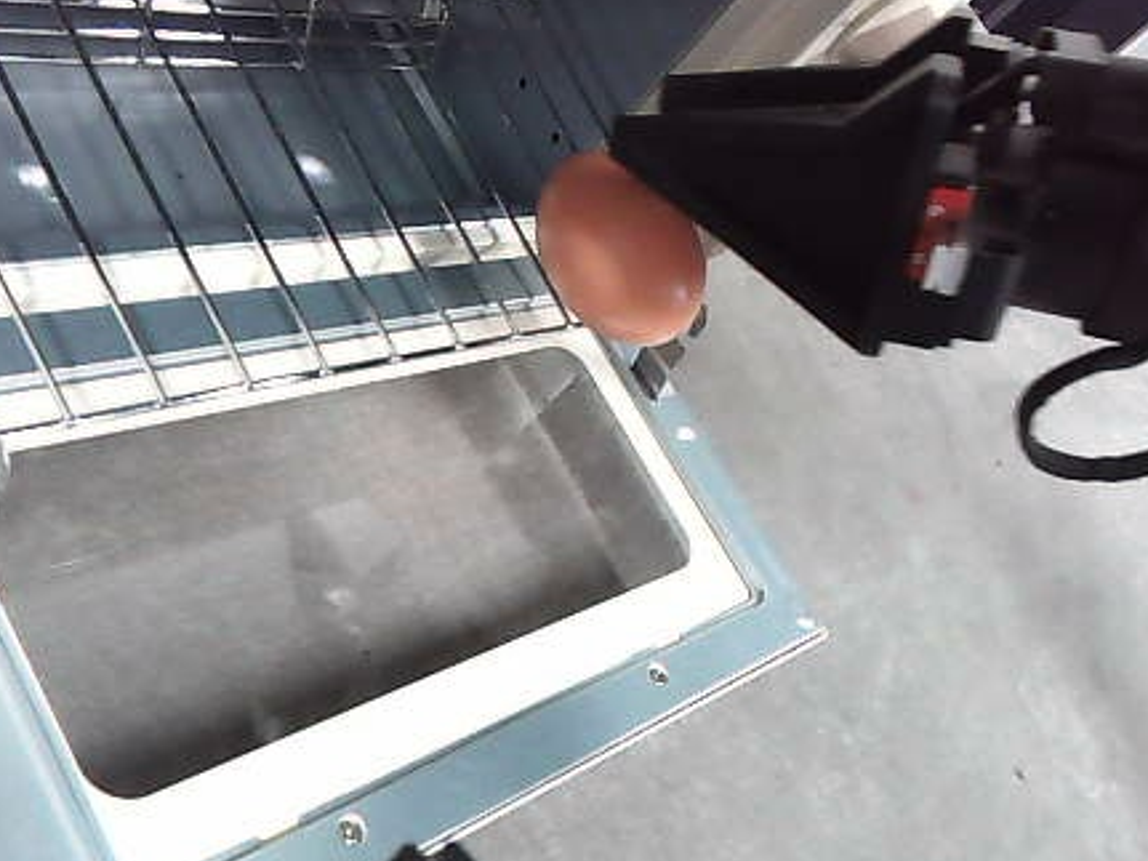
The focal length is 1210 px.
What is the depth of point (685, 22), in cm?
38.2
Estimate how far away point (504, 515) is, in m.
0.422
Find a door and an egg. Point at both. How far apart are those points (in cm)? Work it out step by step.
Door: pixel (363, 742), depth ≈ 30.2 cm
Egg: pixel (621, 243), depth ≈ 31.7 cm
Offset across the image ≈ 14.5 cm
Depth offset = 31.7 − 30.2 = 1.5 cm
Distance = √(offset across the image² + depth offset²) = √(14.5² + 1.5²) = 14.6 cm
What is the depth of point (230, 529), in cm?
35.8
